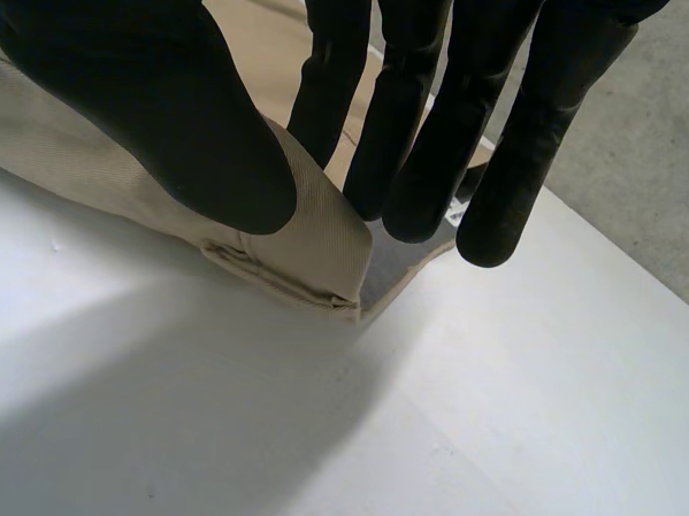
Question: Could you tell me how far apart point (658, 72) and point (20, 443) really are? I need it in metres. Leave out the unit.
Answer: 0.687

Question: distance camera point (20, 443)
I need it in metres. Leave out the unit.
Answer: 0.116

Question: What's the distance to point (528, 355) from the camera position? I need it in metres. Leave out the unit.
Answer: 0.263

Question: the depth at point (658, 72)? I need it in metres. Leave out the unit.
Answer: 0.542

